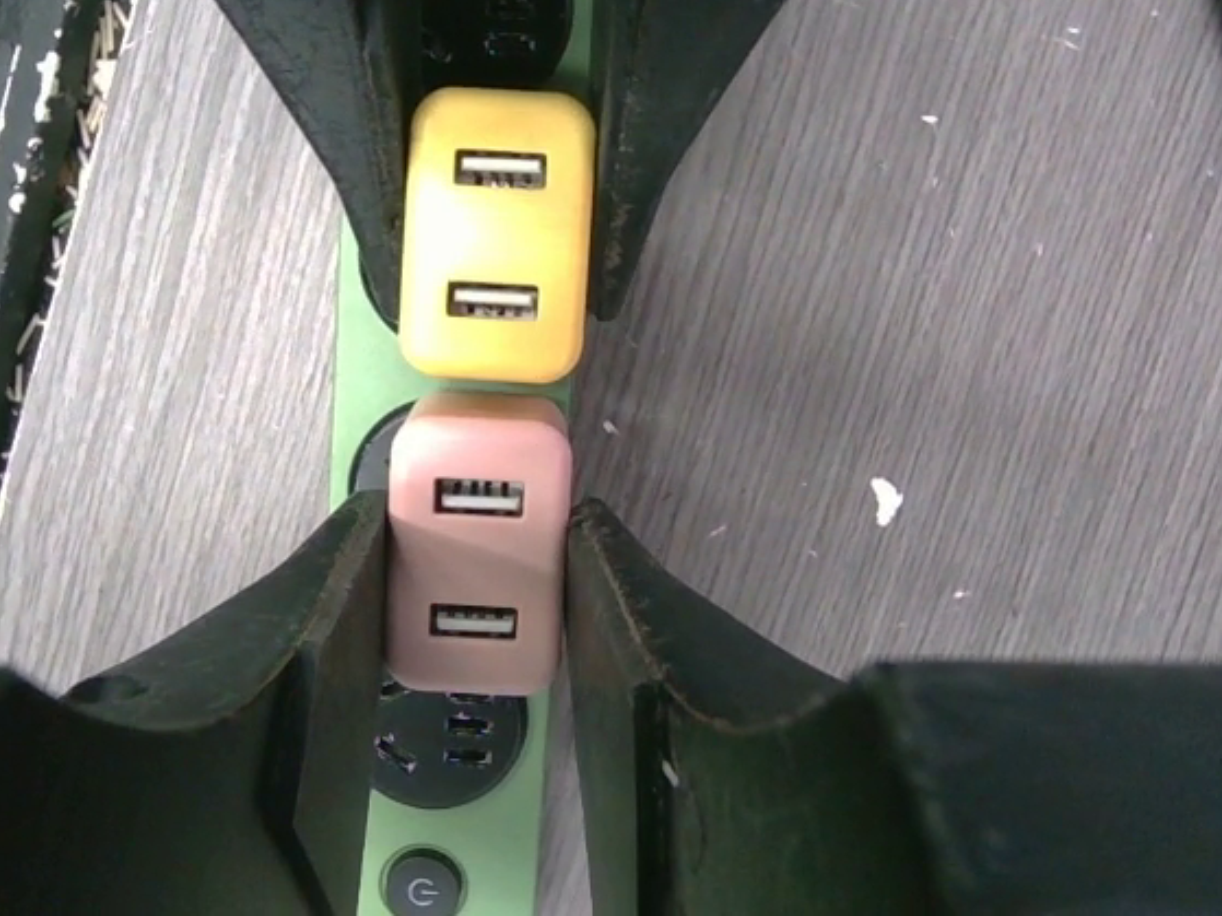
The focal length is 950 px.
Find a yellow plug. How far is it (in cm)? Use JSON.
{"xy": [499, 162], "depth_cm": 12.9}
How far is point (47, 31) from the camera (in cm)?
20.6
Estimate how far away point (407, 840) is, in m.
0.183
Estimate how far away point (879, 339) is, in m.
0.205
